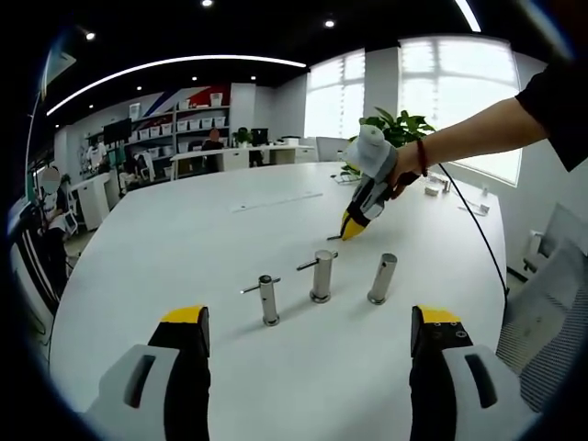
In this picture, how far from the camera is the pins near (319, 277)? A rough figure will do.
Around 21 centimetres
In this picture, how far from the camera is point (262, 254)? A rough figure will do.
Around 31 centimetres
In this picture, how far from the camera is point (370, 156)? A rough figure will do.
Around 26 centimetres
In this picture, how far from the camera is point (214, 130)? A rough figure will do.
Around 358 centimetres
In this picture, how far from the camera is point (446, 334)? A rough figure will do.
Around 6 centimetres
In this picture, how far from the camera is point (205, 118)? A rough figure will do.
Around 405 centimetres
